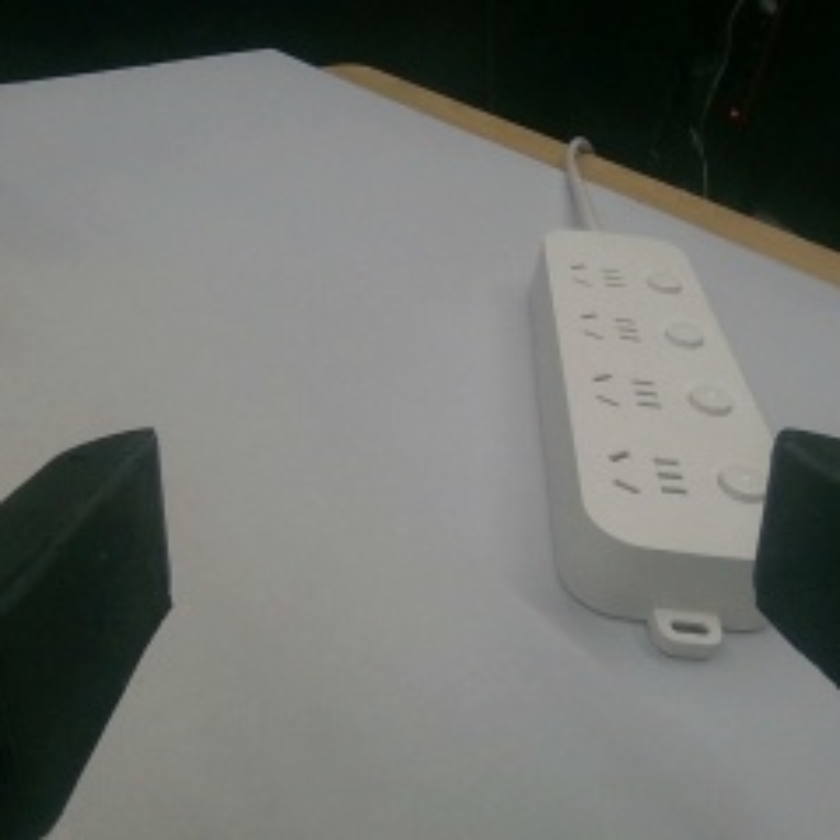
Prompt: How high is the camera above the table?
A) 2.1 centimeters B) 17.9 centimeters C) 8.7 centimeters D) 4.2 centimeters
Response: B) 17.9 centimeters

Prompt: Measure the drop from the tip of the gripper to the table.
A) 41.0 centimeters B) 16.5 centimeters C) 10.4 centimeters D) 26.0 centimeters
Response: C) 10.4 centimeters

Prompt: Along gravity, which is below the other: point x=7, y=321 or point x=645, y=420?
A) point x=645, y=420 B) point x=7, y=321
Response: B) point x=7, y=321

